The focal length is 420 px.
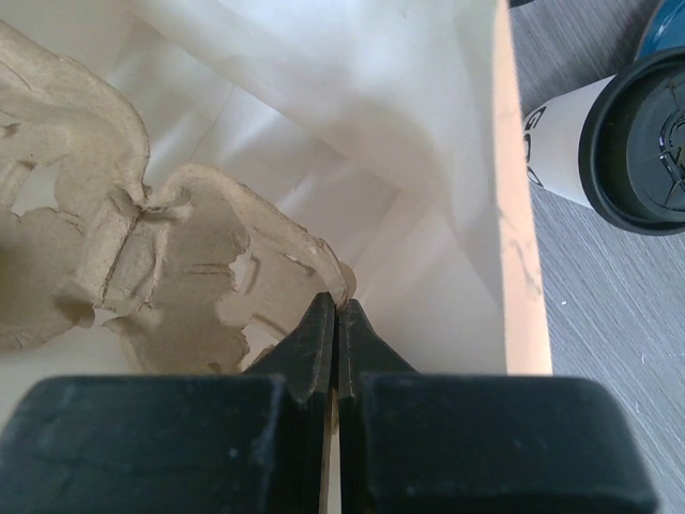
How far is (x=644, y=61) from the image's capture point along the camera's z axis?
0.19 metres

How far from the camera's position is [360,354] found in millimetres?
90

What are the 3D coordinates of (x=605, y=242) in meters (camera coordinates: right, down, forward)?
(0.206, -0.011, 0.328)

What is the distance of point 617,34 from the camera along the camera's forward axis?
289 mm

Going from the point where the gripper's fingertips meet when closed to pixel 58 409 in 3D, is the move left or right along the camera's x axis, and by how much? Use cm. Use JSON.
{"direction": "left", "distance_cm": 2.0}

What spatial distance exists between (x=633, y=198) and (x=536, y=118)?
10.3cm

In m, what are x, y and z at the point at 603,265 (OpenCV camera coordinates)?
(0.208, 0.007, 0.333)

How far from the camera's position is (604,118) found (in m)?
0.20

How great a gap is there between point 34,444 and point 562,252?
356mm

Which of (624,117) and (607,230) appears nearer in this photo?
(624,117)

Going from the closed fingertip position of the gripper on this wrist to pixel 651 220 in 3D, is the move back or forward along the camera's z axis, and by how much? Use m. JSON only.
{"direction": "forward", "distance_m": 0.053}

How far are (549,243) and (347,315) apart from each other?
0.26m

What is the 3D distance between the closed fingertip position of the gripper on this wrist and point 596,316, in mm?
290

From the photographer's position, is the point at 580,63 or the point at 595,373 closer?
the point at 580,63

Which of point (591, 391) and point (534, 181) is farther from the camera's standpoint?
point (534, 181)

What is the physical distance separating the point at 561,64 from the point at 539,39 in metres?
0.02

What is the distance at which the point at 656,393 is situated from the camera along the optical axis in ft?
1.21

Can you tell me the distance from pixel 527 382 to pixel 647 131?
205 mm

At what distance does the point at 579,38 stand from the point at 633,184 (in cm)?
15.6

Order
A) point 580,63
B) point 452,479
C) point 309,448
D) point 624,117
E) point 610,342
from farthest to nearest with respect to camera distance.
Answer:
point 610,342
point 580,63
point 624,117
point 309,448
point 452,479

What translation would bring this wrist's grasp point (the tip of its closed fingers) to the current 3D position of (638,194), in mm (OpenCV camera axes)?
(139, -47, 42)

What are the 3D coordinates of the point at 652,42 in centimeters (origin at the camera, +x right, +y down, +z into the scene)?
(19.6, -13.6, 26.4)

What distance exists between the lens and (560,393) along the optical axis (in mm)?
34

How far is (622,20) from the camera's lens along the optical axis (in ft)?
0.94

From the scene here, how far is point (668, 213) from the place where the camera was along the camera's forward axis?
7.68 inches

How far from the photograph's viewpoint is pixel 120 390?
0.111 ft

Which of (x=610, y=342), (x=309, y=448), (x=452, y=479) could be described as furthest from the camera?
(x=610, y=342)
